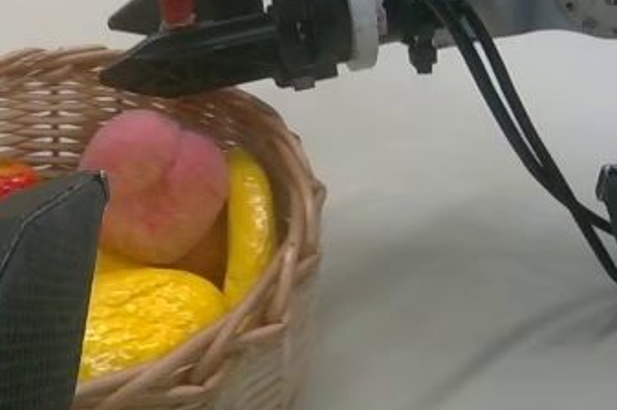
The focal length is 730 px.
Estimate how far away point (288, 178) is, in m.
0.294
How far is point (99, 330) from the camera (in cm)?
25.2
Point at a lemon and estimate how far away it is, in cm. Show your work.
Position in the image: (249, 193)
Edges: (229, 228), (275, 229)
Apparent span = sqrt((275 - 229)^2 + (229 - 228)^2) = 46 px
Physical span: about 1.9 cm
Depth = focal length * physical span / apparent span = 730 * 1.9 / 46 = 30.2 cm
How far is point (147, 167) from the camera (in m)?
0.286
